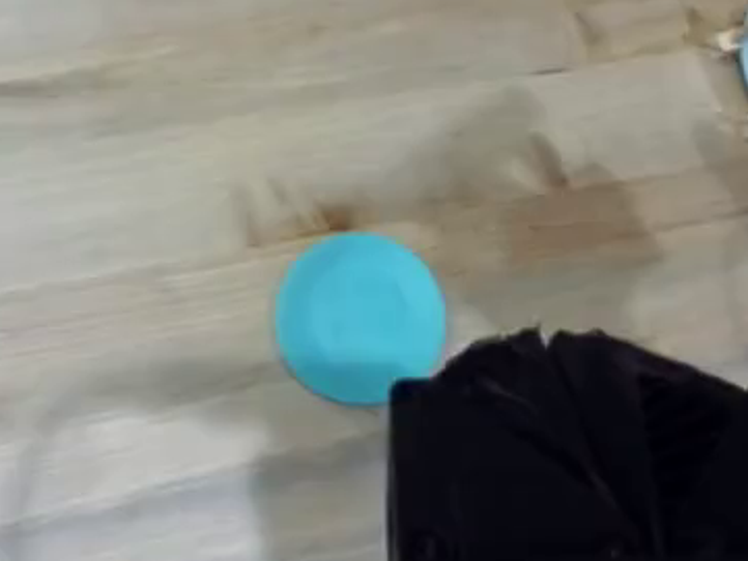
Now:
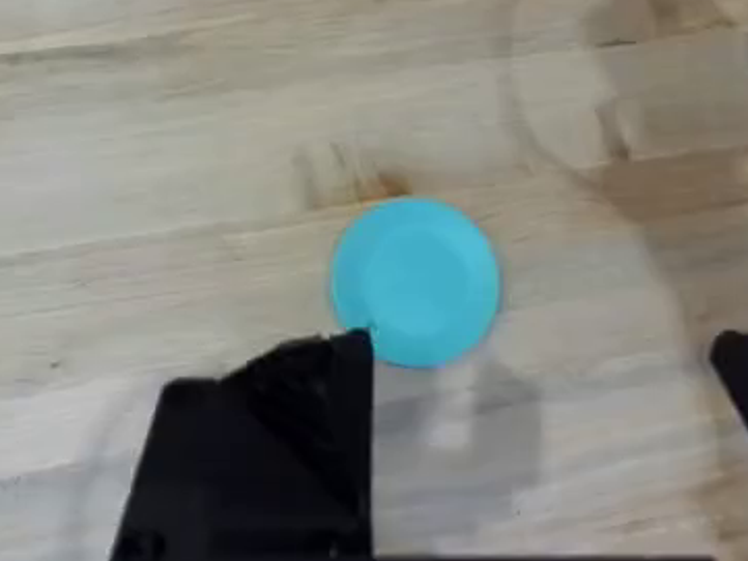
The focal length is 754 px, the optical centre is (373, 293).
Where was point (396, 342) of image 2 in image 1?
[343, 380]
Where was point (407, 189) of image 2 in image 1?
[348, 223]
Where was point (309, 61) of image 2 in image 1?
[244, 94]
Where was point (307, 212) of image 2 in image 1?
[248, 250]
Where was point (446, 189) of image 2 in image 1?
[387, 222]
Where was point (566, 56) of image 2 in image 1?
[502, 86]
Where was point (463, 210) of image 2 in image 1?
[405, 242]
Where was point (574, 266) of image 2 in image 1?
[516, 294]
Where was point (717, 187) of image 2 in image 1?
[651, 212]
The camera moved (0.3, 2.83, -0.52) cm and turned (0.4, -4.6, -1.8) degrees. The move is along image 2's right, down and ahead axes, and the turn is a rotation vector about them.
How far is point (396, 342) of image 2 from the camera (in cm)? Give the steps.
Same point in image 1: (343, 380)
Lens distortion: small
With the camera's turn undone = (343, 380) rotated by (-0.4, 4.6, 1.8) degrees = (401, 385)
Disparity in y = 385 - 342 = 43 px
Pixels from centre = 385 - 293 = 92 px
Depth = (focal length * move down - pixels from centre * move ahead) / disparity = (754 * 2.83 - 92 * (-0.52)) / 43 = (2133.82 - (-47.84)) / 43 = 2181.66 / 43 = 50.7 cm
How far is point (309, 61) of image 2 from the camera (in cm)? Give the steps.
Same point in image 1: (244, 94)
Lens distortion: small
With the camera's turn undone = (244, 94) rotated by (-0.4, 4.6, 1.8) degrees = (312, 99)
Disparity in y = 99 - 61 = 38 px
Pixels from centre = 99 - 293 = -194 px
Depth = (focal length * move down - pixels from centre * move ahead) / disparity = (754 * 2.83 - (-194) * (-0.52)) / 38 = (2133.82 - 100.88) / 38 = 2032.94 / 38 = 53.5 cm
